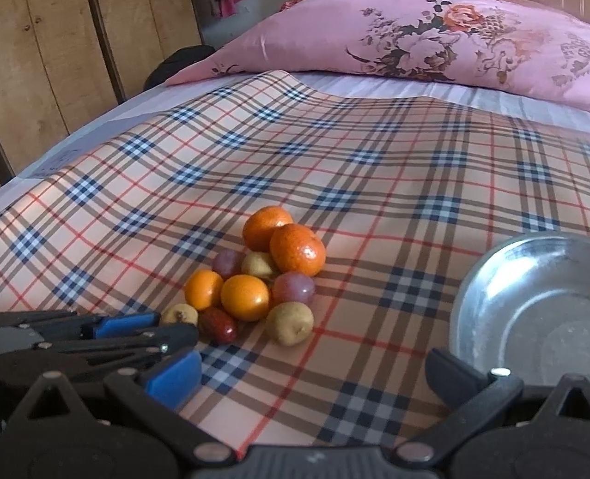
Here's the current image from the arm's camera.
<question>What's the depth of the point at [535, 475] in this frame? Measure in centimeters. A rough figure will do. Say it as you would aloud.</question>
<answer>Four centimetres</answer>
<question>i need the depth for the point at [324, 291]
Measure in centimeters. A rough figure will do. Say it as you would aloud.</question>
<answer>Twenty-five centimetres</answer>
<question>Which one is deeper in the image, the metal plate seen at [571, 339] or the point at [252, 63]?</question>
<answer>The point at [252, 63]</answer>
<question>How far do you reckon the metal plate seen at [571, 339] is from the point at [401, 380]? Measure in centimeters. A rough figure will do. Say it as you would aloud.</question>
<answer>Thirteen centimetres</answer>
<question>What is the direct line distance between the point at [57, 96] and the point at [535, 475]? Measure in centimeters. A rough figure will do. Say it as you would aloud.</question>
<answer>One hundred ninety-nine centimetres</answer>
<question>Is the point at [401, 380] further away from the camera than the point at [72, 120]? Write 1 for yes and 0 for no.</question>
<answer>0</answer>
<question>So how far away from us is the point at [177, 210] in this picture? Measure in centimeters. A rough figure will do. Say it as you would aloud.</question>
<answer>Thirty-seven centimetres</answer>
